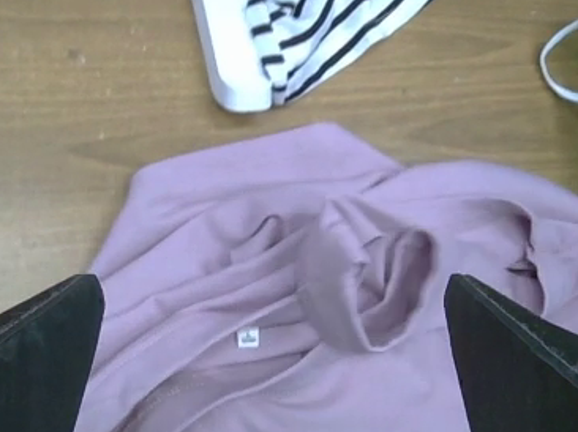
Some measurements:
Q1. Is the pink fabric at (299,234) left or right of the gripper, and by how much? I need it in meters.
A1. 0.007 m right, more or less.

Q2. For this image, determine the depth of the pink fabric. I need it in meters.
A2. That's 0.338 m.

